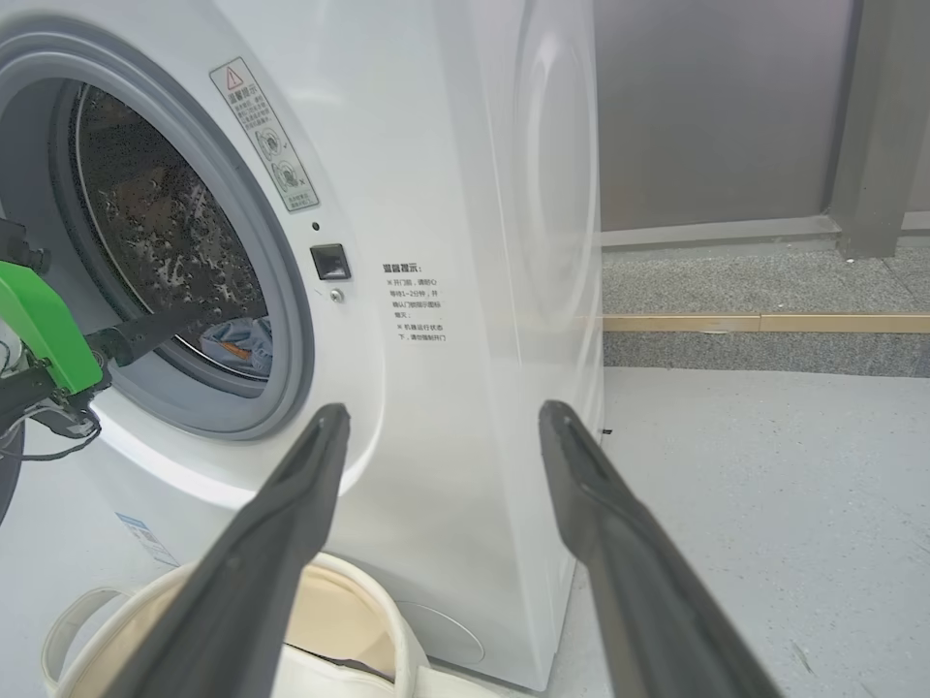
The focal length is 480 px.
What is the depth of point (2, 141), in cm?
36.7
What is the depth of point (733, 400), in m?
0.825
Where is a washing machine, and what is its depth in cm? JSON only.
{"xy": [381, 248], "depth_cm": 25.5}
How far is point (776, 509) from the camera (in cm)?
63.3
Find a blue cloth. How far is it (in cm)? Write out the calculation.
Pixel: (234, 342)
Edges: (235, 319), (237, 369)
Size in pixels = sqrt((237 - 235)^2 + (369 - 319)^2) = 50 px
Physical size: about 5.6 cm
Depth = focal length * physical size / size in pixels = 480 * 5.6 / 50 = 53.8 cm
